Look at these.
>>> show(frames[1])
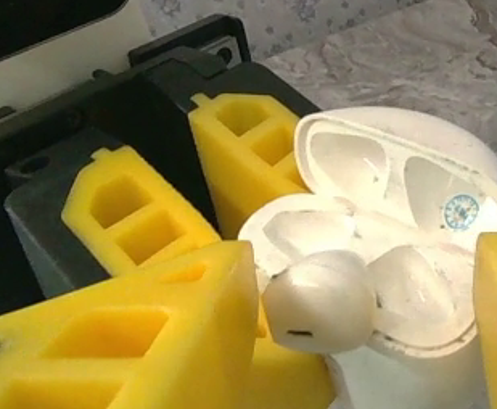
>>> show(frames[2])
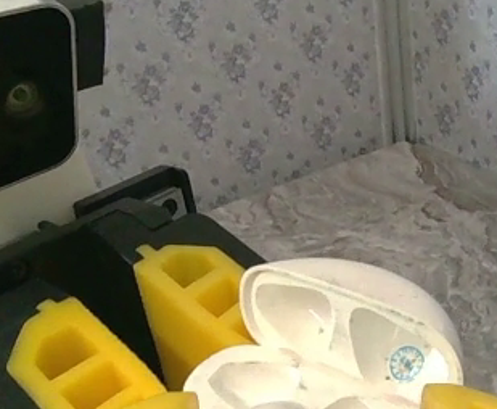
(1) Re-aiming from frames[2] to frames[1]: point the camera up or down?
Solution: down
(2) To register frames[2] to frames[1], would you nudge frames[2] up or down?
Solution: up
